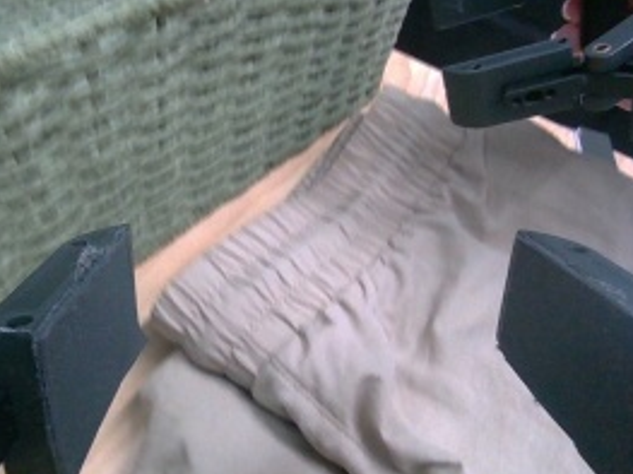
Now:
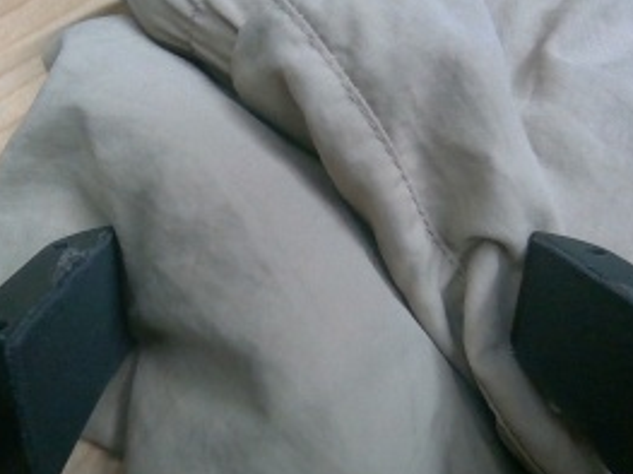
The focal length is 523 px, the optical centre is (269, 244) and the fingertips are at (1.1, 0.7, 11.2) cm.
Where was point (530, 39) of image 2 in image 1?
[425, 314]
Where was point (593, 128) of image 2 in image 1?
[466, 382]
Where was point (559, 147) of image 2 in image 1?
[449, 396]
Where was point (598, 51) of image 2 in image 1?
[469, 311]
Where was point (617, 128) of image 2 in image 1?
[480, 381]
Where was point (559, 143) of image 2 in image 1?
[449, 393]
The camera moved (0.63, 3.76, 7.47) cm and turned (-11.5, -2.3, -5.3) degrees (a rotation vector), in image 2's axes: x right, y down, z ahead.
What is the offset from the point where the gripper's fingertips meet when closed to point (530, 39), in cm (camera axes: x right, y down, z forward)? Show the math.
In image 1: (425, 314)
Lens distortion: small
Corrected for the turn = (425, 314) rotated by (11.5, 2.3, 5.3) degrees = (444, 224)
Shift in y = 224 − 39 = 185 px
Pixels from centre = 224 − 244 = -20 px
Depth = (focal length × move down − pixels from centre × move ahead) / shift = (523 × 3.76 − (-20) × 7.47) / 185 = (1966.48 − (-149.4)) / 185 = 2115.88 / 185 = 11.4 cm
Right of the camera = (x − centre x) × depth / focal length = (530 − 269) × 11.4 / 523 = 5.7 cm
Down from the camera = (y − centre y) × depth / focal length = (39 − 244) × 11.4 / 523 = -4.5 cm
From the fingertips = (right, down, depth) − fingertips = (5.7, -4.5, 11.4) − (1.1, 0.7, 11.2) = (4.6, -5.2, 0.2) cm
Between the fingers? no
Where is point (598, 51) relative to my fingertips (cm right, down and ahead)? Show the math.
In image 1: (469, 311)
Lens distortion: small
Corrected for the turn = (469, 311) rotated by (11.5, 2.3, 5.3) degrees = (489, 225)
Shift in y = 225 − 51 = 174 px
Pixels from centre = 225 − 244 = -19 px
Depth = (focal length × move down − pixels from centre × move ahead) / shift = (523 × 3.76 − (-19) × 7.47) / 174 = (1966.48 − (-141.93)) / 174 = 2108.41 / 174 = 12.1 cm
Right of the camera = (x − centre x) × depth / focal length = (598 − 269) × 12.1 / 523 = 7.6 cm
Down from the camera = (y − centre y) × depth / focal length = (51 − 244) × 12.1 / 523 = -4.5 cm
From the fingertips = (right, down, depth) − fingertips = (7.6, -4.5, 12.1) − (1.1, 0.7, 11.2) = (6.5, -5.2, 0.9) cm
Between the fingers? no
